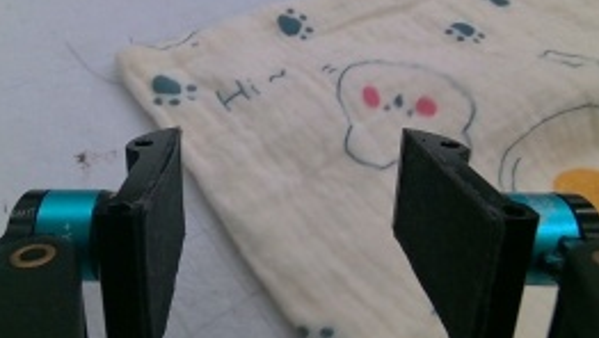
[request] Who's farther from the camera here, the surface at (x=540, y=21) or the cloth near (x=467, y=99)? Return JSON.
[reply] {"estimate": "surface at (x=540, y=21)"}
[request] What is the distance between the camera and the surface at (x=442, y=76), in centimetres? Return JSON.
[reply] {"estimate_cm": 21.7}
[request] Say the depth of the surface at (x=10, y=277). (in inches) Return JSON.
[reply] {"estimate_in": 2.4}
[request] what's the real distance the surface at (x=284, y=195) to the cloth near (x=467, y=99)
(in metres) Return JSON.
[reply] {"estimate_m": 0.096}
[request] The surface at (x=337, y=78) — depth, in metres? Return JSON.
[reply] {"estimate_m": 0.202}
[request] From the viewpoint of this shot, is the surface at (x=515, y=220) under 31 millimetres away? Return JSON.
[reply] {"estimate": false}
